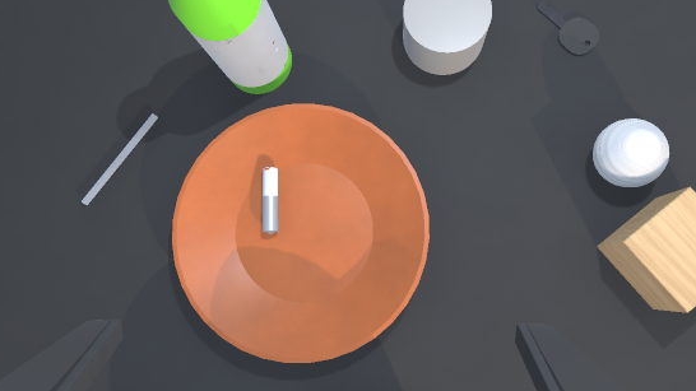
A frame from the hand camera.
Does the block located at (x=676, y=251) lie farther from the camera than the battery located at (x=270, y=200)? no
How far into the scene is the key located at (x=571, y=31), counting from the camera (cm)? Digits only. 39.7
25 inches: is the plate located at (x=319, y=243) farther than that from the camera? no
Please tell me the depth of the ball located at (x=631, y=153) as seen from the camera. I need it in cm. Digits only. 34.2
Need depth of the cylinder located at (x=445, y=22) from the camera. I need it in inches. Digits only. 14.5
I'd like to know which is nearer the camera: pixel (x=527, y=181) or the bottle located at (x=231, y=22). bottle located at (x=231, y=22)
